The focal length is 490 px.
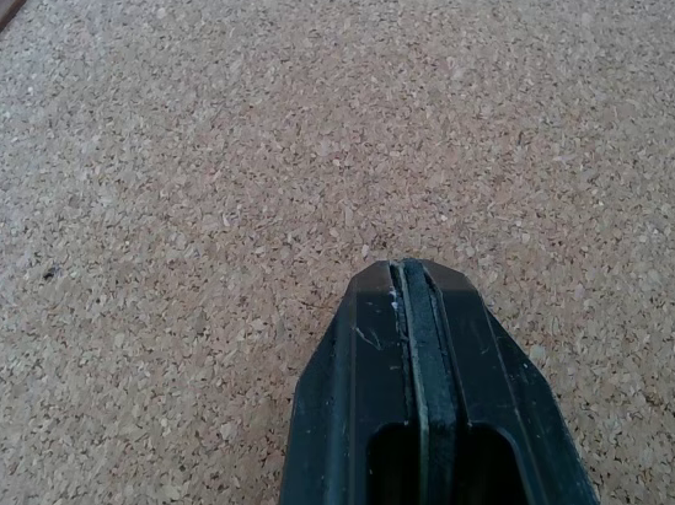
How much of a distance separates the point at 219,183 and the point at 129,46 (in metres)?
0.060

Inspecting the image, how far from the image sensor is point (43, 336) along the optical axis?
10.9 cm

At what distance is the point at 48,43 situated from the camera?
14.8cm

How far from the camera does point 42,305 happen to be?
0.368 feet

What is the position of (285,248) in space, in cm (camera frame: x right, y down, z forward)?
(-1.2, -0.1, 11.2)

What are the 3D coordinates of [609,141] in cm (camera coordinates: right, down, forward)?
(6.8, -2.8, 11.8)

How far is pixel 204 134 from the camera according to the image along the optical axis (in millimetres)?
128

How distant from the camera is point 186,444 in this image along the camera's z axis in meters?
0.097

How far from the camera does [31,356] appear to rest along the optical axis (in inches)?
4.22

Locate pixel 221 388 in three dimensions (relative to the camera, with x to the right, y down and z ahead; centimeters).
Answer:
(-2.4, 2.8, 10.1)

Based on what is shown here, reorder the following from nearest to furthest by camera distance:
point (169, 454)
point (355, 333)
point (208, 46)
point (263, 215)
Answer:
point (355, 333)
point (169, 454)
point (263, 215)
point (208, 46)

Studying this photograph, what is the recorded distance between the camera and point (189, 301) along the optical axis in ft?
0.358

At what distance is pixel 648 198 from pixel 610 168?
0.011 meters

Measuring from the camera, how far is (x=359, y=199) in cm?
11.6

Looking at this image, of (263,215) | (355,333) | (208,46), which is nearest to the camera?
(355,333)

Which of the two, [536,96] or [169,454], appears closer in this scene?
[169,454]

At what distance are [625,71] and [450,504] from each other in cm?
12.2

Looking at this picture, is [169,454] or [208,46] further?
[208,46]

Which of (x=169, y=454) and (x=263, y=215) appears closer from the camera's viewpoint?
(x=169, y=454)

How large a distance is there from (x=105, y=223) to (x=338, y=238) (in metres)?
0.057

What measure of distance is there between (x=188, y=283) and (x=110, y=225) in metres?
0.027

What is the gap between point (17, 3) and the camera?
157 mm

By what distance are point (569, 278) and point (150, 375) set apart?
92 millimetres
